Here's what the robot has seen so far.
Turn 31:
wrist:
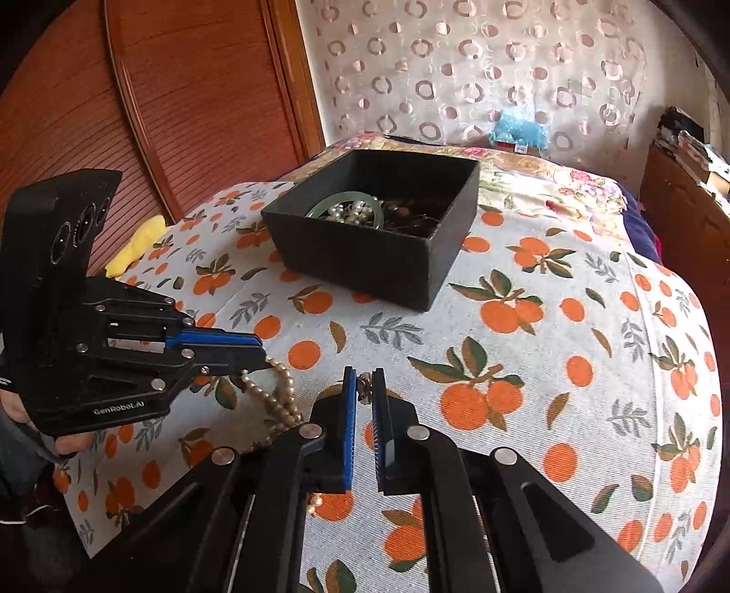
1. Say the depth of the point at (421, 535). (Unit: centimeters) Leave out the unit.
9.3
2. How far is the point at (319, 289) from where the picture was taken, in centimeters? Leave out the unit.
20.3
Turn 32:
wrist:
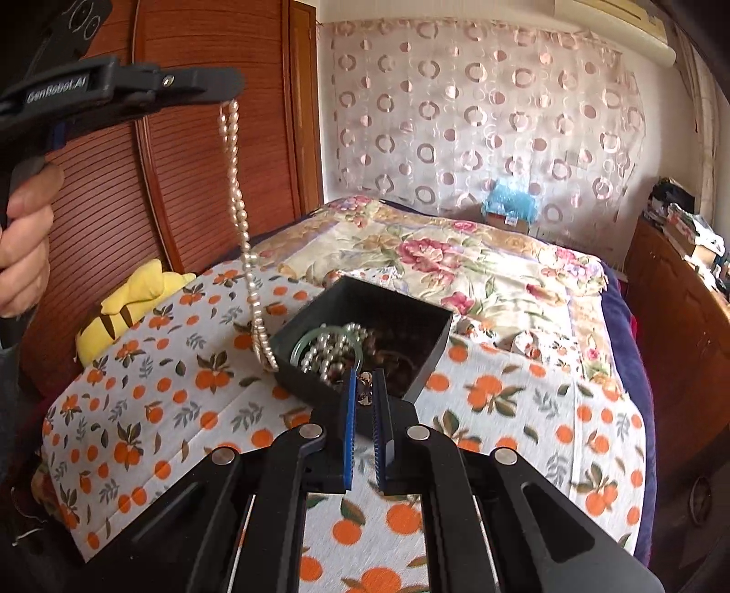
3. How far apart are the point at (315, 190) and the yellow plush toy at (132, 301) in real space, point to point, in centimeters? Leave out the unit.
191.4
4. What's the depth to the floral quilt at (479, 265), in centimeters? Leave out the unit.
97.3
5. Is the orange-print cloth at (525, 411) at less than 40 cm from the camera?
yes
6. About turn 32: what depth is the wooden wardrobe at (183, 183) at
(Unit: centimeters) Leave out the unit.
73.9
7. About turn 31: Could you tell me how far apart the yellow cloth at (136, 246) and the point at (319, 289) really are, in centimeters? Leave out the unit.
60.1
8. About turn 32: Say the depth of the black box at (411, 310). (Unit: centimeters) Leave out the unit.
27.5
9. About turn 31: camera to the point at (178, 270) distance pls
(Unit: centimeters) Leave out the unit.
26.5
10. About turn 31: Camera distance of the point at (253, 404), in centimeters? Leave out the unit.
15.0
